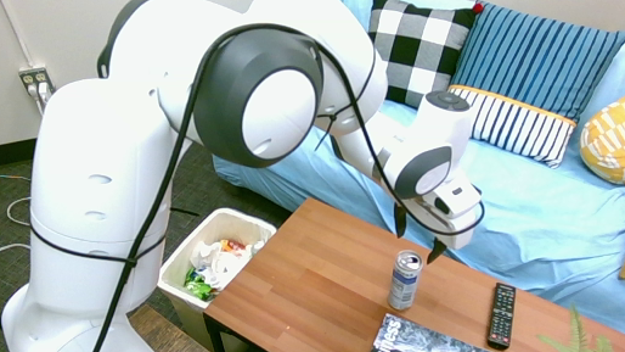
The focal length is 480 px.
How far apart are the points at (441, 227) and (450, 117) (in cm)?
21.5
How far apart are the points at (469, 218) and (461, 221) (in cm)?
1.8
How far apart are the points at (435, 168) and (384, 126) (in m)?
0.100
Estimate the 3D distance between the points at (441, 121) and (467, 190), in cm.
15.2
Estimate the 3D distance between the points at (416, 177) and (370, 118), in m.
0.185
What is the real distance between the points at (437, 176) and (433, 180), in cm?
0.9
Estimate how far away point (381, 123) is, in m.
0.731
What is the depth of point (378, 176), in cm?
72.1
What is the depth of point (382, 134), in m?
0.717
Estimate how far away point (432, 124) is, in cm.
69.7
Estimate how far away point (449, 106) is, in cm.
69.7
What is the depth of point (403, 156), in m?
0.688
